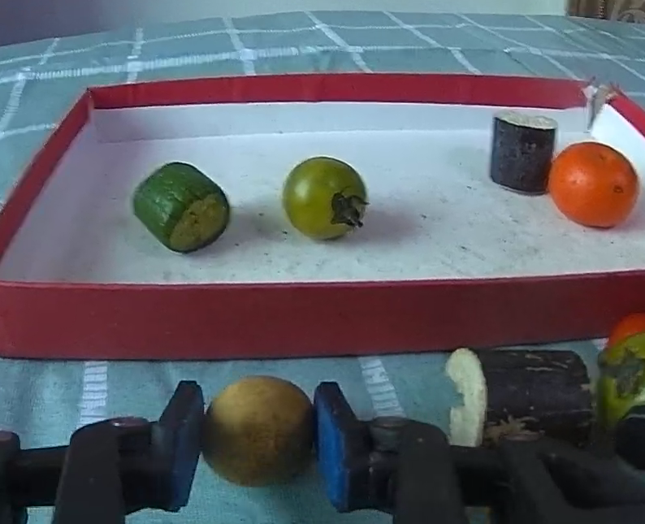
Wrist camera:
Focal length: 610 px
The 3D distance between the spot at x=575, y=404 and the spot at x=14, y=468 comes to 135 millimeters.
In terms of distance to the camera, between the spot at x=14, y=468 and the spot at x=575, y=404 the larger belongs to the spot at x=575, y=404.
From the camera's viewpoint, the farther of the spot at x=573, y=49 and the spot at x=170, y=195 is the spot at x=573, y=49.
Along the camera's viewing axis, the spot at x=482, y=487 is 95 millimeters out.
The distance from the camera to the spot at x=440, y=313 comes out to 188 millimeters.
